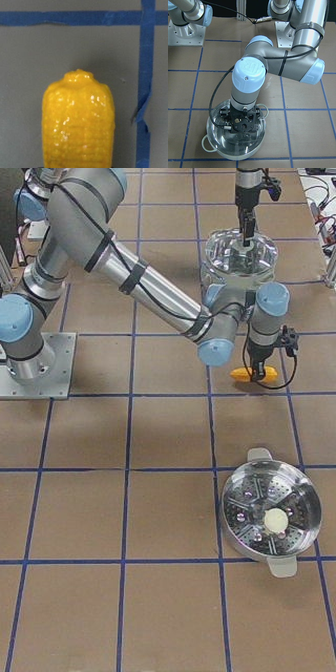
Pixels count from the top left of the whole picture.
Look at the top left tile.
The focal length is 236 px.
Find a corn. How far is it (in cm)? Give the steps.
Pixel: (77, 137)
Edges: (42, 144), (113, 144)
Apparent size = 113 - 42 = 71 px
True size ≈ 4.1 cm
Distance = focal length × true size / apparent size = 236 × 4.1 / 71 = 13.6 cm
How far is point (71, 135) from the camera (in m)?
0.128
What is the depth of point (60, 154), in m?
0.130
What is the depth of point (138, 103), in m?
0.167
